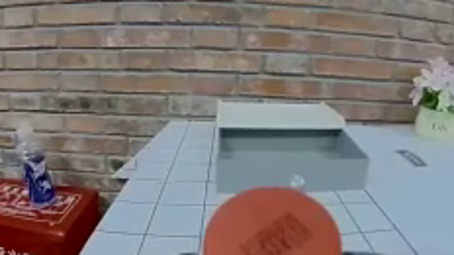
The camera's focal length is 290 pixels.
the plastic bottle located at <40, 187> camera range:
66.2 cm.
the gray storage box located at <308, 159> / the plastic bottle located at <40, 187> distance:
68.3 cm.
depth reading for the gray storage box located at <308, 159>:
55.8 cm.
